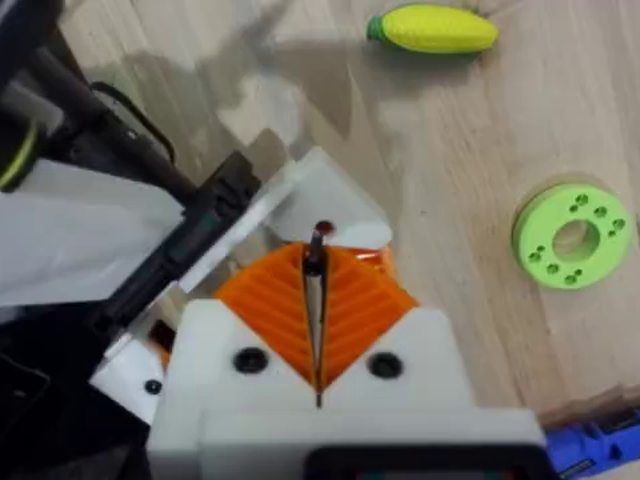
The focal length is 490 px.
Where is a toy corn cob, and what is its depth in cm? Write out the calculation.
Pixel: (431, 31)
Edge pixels: (368, 23), (497, 34)
Apparent span = sqrt((497 - 368)^2 + (34 - 23)^2) = 129 px
Real span ≈ 9.2 cm
Depth = focal length * real span / apparent span = 490 * 9.2 / 129 = 34.9 cm
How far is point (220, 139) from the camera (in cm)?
39.5
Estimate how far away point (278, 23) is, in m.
0.367
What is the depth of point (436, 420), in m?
0.104
